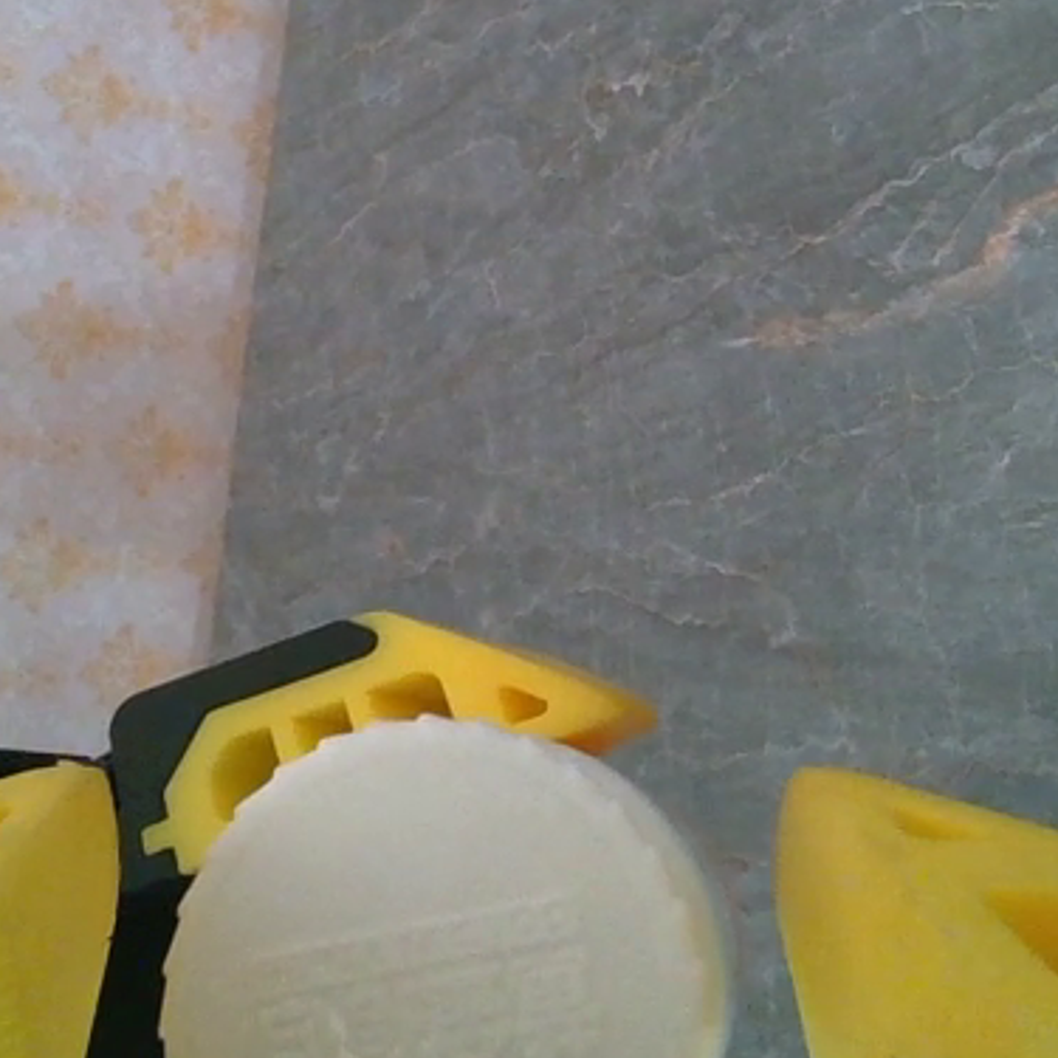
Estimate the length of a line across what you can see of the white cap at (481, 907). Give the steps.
True span ~ 4.1 cm
Edge pixels: (181, 907), (715, 907)
Apparent span = 715 - 181 = 534 px
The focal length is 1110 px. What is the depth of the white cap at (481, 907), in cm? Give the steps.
Depth = focal length * true span / apparent span = 1110 * 4.1 / 534 = 8.5 cm
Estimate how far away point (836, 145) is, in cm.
36.3
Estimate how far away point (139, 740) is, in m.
0.149
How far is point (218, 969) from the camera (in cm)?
8.3
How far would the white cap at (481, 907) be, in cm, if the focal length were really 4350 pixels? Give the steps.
Depth = focal length * true span / apparent span = 4350 * 4.1 / 534 = 33.4 cm
